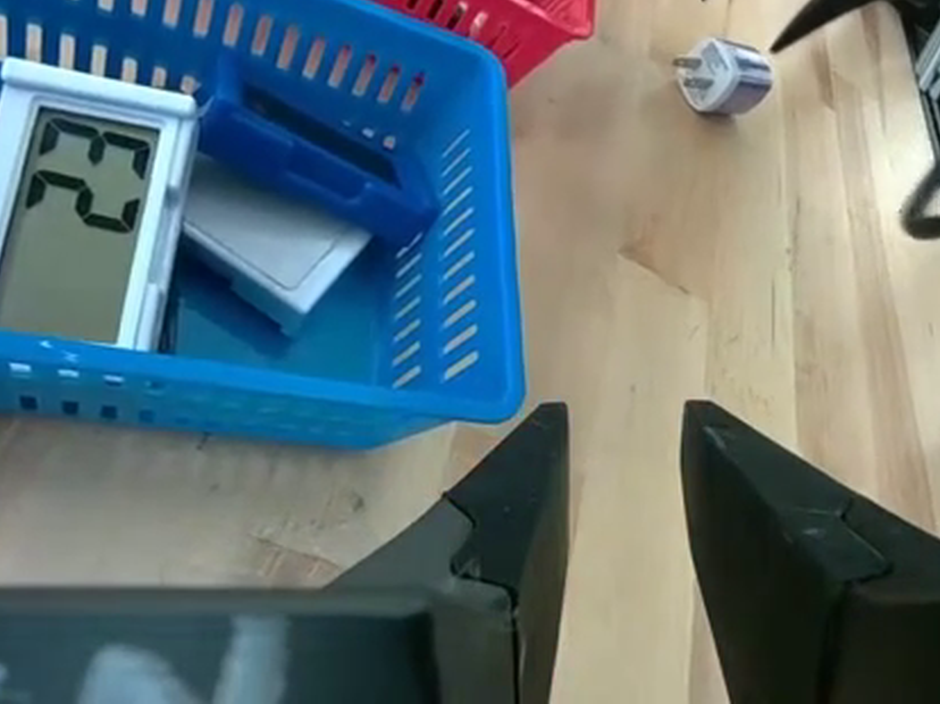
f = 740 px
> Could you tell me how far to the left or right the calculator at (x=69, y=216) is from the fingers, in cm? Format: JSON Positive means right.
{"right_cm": -11}
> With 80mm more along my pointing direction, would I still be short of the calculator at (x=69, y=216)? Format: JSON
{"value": false}
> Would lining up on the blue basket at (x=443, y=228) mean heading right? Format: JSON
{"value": false}
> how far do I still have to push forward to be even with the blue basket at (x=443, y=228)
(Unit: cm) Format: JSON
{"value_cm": 10}
